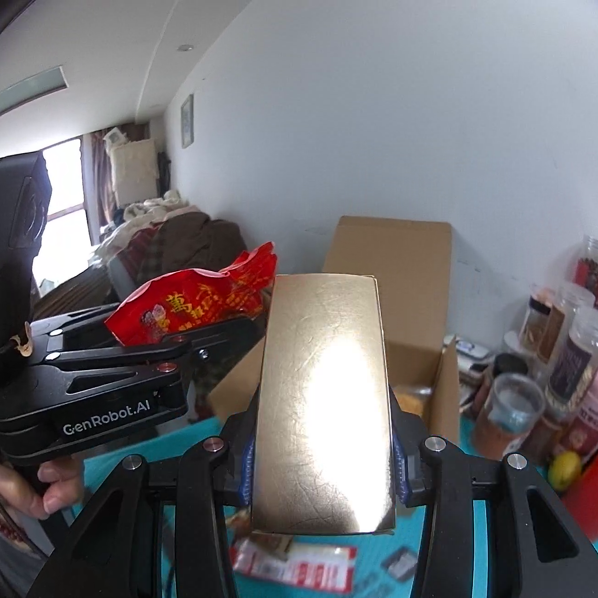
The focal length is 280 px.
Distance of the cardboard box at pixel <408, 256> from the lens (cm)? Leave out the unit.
48.1
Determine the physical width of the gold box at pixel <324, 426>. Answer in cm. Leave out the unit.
4.8
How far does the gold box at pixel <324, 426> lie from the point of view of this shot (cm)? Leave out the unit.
9.4
